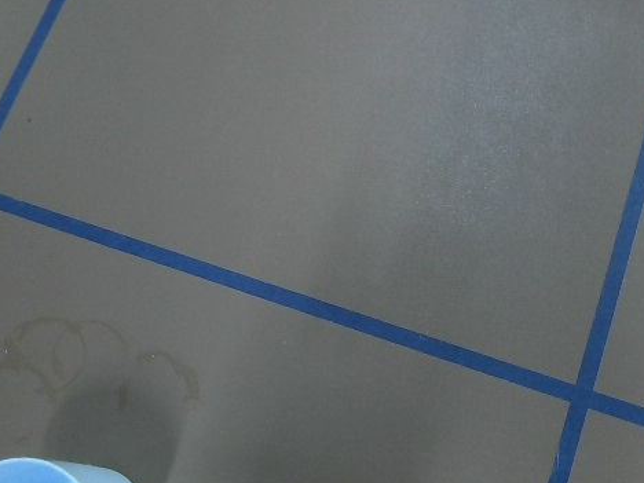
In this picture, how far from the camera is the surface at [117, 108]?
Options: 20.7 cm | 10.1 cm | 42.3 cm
42.3 cm
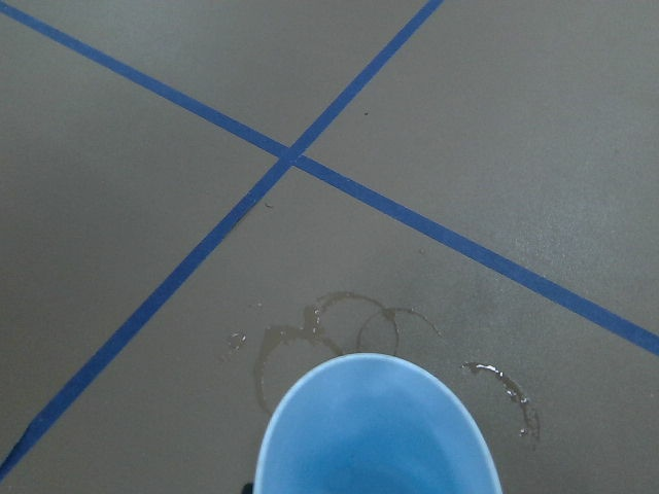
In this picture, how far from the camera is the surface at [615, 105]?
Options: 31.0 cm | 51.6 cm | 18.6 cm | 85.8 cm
31.0 cm
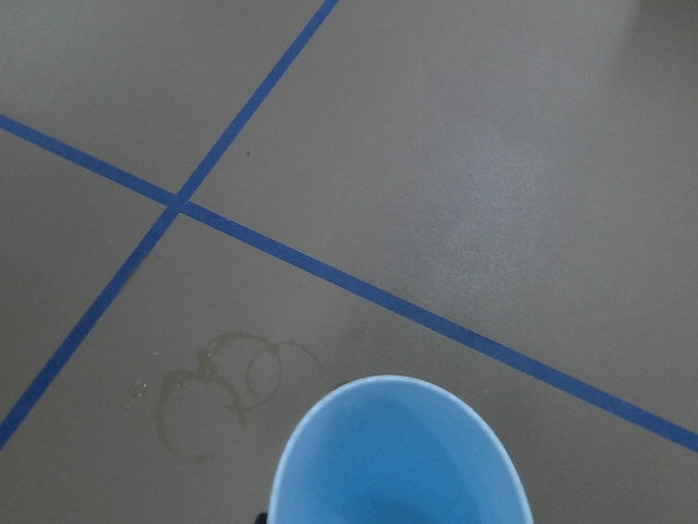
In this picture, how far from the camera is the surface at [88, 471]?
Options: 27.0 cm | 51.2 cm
27.0 cm
